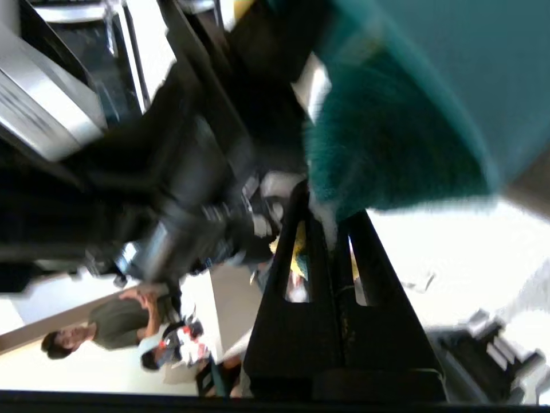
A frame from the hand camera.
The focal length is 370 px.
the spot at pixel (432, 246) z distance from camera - 0.32 meters
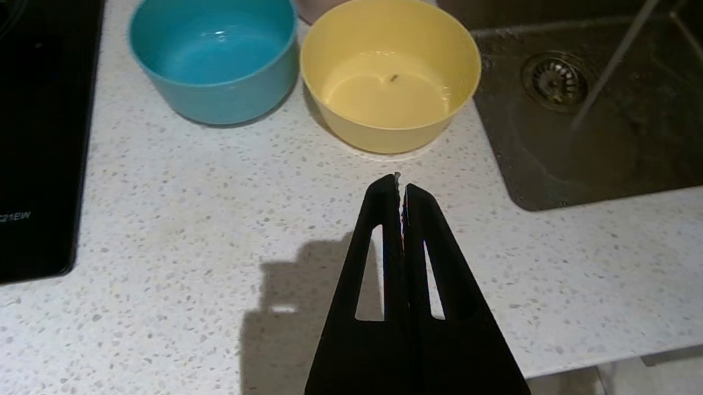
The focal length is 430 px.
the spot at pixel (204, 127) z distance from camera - 0.33 meters
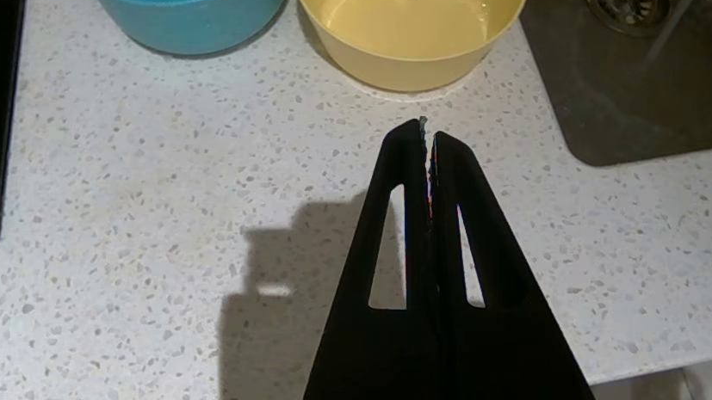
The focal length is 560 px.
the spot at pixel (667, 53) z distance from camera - 0.32 meters
